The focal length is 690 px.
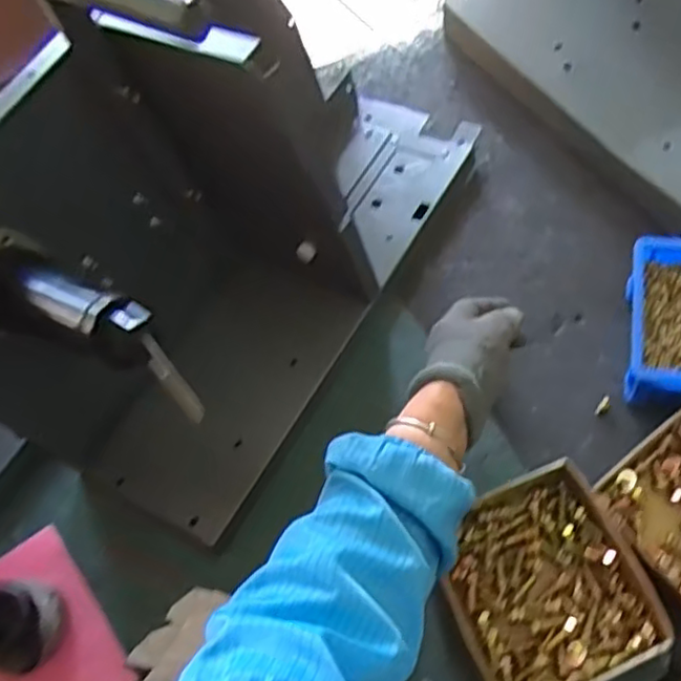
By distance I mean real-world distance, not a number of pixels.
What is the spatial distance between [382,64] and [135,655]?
709 millimetres

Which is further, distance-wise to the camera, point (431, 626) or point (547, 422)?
point (547, 422)

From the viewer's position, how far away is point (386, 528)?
0.400m

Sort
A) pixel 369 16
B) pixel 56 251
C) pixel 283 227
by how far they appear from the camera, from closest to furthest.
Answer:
1. pixel 56 251
2. pixel 283 227
3. pixel 369 16

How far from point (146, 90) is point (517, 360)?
1.259 ft

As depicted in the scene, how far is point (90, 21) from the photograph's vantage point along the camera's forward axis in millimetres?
566

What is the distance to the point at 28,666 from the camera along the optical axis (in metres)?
0.554

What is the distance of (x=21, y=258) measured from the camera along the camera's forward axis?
1.839ft

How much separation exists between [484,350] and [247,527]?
27.1 cm

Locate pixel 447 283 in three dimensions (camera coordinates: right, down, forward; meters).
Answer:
(0.113, -0.054, 0.713)

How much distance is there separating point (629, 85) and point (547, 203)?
155 millimetres

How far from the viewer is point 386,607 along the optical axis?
373 millimetres

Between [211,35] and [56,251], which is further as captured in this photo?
[56,251]

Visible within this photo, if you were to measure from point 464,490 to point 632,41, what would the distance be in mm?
615

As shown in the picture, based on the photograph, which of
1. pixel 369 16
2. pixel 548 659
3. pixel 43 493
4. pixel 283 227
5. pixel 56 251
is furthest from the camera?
pixel 369 16

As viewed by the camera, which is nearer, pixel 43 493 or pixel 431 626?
pixel 431 626

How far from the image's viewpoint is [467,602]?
51.1 centimetres

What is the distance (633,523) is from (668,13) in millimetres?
604

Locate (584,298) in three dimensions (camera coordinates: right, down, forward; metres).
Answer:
(0.249, -0.040, 0.681)

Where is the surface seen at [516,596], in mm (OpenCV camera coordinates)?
(143, 208, 517)

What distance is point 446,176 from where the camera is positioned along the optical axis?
0.768 metres

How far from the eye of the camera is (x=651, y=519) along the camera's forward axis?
1.747 ft

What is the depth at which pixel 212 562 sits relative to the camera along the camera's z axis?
58.7cm
